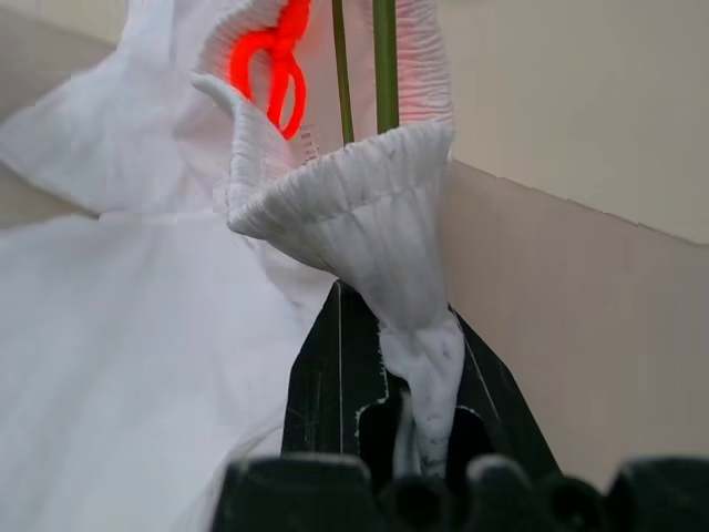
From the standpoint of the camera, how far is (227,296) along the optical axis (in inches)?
9.74

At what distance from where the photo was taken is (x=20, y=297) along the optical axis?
0.24 m

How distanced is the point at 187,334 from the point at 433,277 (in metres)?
0.20

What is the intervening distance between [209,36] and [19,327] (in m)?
0.21

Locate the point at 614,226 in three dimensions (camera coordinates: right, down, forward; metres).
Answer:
(0.187, -0.026, 0.310)

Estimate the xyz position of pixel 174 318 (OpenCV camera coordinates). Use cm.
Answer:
(-9.6, 3.0, 23.7)

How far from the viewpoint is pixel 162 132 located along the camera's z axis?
28.7 cm

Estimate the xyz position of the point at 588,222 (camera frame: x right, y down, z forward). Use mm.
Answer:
(168, -29, 310)

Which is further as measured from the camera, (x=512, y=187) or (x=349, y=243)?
(x=512, y=187)

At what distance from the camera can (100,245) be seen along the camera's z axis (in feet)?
0.86

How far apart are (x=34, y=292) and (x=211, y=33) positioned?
203 millimetres

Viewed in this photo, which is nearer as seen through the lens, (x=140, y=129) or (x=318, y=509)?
(x=318, y=509)

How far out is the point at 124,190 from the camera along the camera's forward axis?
11.02 inches

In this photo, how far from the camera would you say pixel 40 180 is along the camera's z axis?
0.910 ft

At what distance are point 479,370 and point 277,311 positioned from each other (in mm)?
185

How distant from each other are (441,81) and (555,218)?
0.25m

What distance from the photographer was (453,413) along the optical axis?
0.197ft

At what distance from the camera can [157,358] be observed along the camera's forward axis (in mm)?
222

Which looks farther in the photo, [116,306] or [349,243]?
[116,306]

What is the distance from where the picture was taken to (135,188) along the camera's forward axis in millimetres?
281

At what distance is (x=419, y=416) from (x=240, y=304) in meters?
0.20
